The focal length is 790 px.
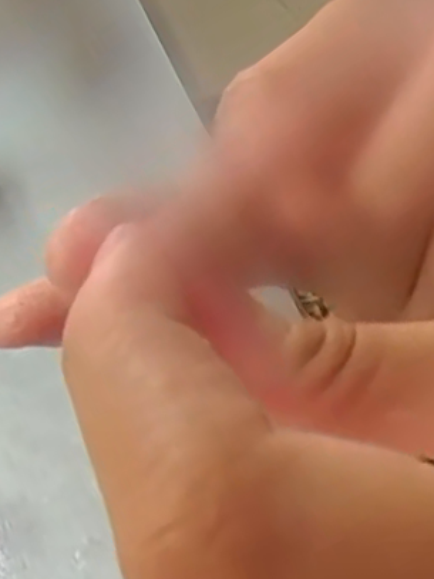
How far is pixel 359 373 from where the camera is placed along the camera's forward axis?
0.098 m

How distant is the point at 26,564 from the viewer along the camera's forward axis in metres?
0.162

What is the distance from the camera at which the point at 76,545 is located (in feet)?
0.539

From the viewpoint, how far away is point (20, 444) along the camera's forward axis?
0.596 ft

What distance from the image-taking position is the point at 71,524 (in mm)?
168

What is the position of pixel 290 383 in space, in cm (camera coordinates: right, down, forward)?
(0.8, 1.1, 9.5)

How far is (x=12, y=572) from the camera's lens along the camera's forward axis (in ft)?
0.528

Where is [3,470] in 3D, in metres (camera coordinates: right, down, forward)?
(-0.048, 0.041, 0.177)

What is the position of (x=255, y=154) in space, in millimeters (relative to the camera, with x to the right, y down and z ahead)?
(6, -23, 137)

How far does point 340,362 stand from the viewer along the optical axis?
0.097 meters

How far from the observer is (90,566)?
161 millimetres

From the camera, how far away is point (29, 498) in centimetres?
17.2
